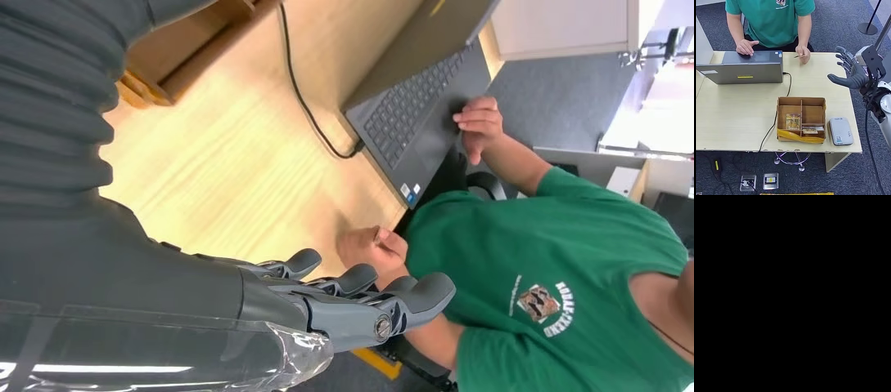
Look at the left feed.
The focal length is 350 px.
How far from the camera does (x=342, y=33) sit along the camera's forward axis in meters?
0.495

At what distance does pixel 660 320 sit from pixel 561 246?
0.180 metres

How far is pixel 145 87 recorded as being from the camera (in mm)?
252

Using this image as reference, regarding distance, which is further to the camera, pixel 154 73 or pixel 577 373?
pixel 577 373

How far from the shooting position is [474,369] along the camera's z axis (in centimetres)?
62.8

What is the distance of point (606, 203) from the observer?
29.36 inches

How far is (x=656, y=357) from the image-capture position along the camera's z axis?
1.802 feet

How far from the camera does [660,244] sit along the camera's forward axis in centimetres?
66.8

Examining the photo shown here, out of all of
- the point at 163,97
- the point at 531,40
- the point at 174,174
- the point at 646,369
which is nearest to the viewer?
the point at 163,97

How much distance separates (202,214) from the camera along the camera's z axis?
407mm

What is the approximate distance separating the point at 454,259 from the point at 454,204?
155 millimetres

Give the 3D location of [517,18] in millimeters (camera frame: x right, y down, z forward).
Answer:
(358, -381, 727)

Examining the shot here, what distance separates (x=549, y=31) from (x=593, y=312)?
551mm

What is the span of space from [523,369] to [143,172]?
651 millimetres

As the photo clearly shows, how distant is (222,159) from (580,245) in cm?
67.0

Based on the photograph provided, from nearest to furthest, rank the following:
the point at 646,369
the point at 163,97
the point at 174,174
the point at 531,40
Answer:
the point at 163,97 < the point at 174,174 < the point at 646,369 < the point at 531,40

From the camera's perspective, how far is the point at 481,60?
75.3 cm

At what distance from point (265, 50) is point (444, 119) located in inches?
15.68

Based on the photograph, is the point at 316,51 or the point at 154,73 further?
the point at 316,51

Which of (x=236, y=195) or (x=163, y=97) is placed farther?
(x=236, y=195)

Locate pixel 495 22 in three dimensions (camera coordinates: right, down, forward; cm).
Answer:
(32.7, -38.8, 76.3)

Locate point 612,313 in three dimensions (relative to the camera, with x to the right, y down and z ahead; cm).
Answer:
(45.0, 19.2, 58.8)

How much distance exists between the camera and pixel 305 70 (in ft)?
1.525
